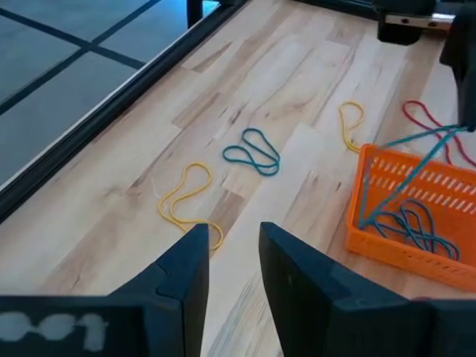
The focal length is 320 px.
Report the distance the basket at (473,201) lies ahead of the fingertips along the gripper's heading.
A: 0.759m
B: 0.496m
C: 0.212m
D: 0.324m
C: 0.212m
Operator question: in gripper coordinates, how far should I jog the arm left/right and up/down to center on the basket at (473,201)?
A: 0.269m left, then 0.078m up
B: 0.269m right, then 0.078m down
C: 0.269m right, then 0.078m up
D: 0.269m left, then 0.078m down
B: 0.269m right, then 0.078m down
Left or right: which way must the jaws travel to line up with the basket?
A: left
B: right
B: right
